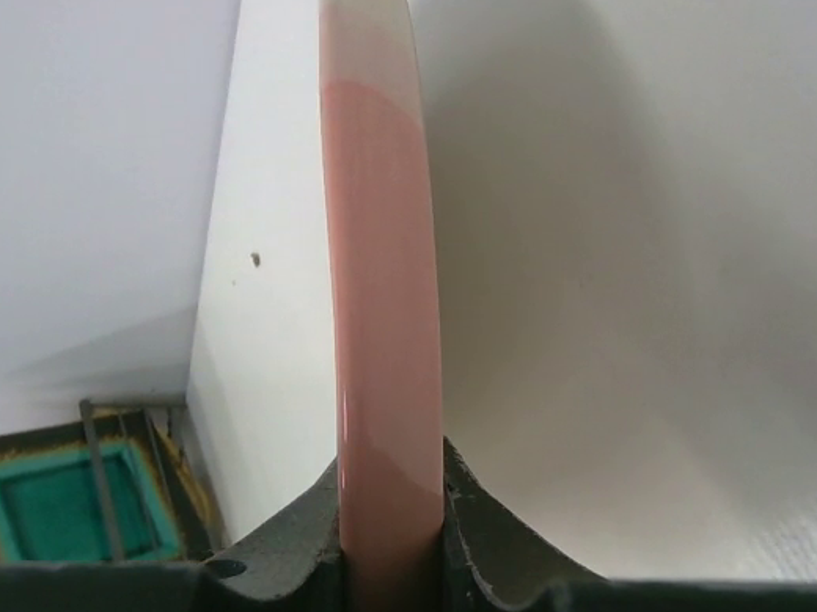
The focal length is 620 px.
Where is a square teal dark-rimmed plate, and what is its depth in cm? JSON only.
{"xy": [24, 496], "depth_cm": 59.4}
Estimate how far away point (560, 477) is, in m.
0.187
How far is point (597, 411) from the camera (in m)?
0.169
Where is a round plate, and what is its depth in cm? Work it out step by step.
Location: (373, 120)
Edges: (336, 345), (438, 340)
Size in the image = √((438 − 336)² + (345 − 340)²) = 102 px
Physical size ≈ 1.4 cm
Distance = focal length × physical size / size in the image = 620 × 1.4 / 102 = 8.5 cm
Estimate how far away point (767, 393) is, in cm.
12.7
